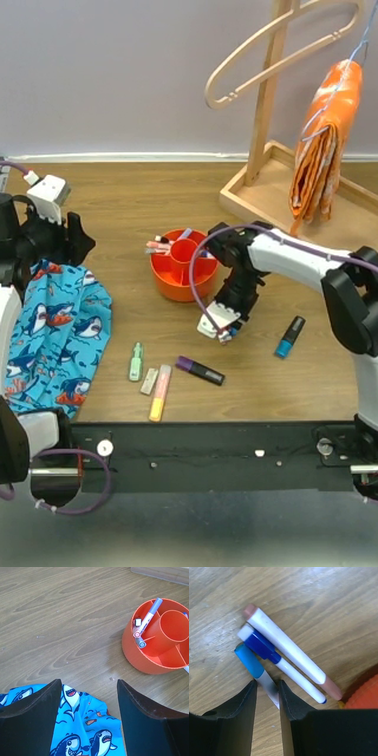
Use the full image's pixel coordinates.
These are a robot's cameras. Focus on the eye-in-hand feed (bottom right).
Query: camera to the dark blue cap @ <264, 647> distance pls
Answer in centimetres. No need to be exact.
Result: 12 cm.
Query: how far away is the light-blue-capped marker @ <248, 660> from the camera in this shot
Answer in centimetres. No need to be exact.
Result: 13 cm.
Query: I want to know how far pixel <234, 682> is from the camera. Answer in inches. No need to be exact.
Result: 6 in.
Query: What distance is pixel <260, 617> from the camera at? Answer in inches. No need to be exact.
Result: 4 in.
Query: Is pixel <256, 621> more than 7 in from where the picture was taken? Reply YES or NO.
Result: NO.
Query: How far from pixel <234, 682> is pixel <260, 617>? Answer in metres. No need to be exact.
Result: 0.07 m.
